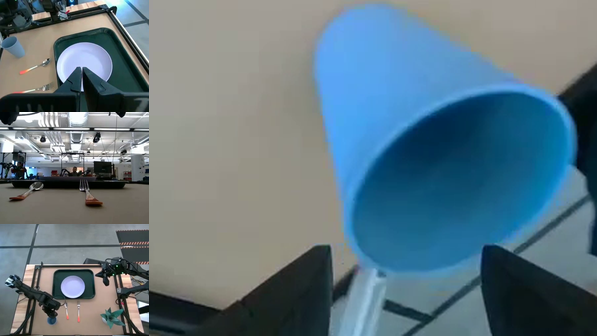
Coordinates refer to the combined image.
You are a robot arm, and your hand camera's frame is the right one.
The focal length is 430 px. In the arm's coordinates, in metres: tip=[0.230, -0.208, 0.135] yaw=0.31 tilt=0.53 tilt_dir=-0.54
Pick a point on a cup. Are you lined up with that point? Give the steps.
Cup: pixel (434, 162)
Spot straight below the gripper: (356, 172)
Gap right in the image: about 0.053 m
Gap up in the image: about -0.042 m (measured in the arm's xy plane; from this camera angle, the point appears above the landing spot)
Image right, in the arm's axes = (cos(yaw), sin(yaw)) = (cos(0.31), sin(0.31)) = (0.952, 0.305)
Image up, in the arm's axes = (-sin(yaw), cos(yaw)) = (-0.305, 0.952)
Move = gap right * image right + gap up * image up = 0.053 * (0.952, 0.305) + (-0.042) * (-0.305, 0.952) = (0.063, -0.024) m
Target = tip + move = (0.230, -0.208) + (0.063, -0.024) = (0.293, -0.232) m
Distance to move = sqrt(0.063^2 + (-0.024)^2) = 0.067 m
Lined up (within 0.02 m)? 0.067 >= 0.02, so no
